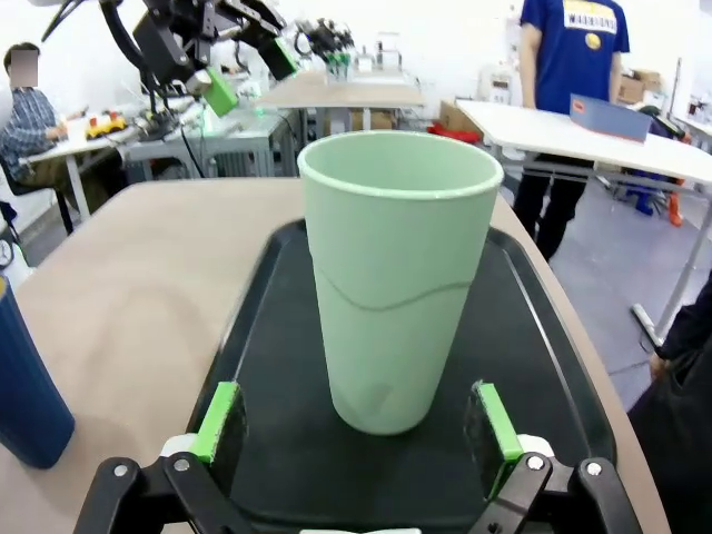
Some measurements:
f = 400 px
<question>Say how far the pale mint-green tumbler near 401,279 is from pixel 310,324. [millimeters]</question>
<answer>175mm</answer>
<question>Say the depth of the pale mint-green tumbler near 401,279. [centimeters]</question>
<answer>15.3cm</answer>
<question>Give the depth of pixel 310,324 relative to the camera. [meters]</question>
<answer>0.315m</answer>
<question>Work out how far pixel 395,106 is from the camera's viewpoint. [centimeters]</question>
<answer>127.3cm</answer>
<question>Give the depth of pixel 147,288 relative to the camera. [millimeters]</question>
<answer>358mm</answer>
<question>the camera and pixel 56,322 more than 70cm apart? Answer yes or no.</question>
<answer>no</answer>
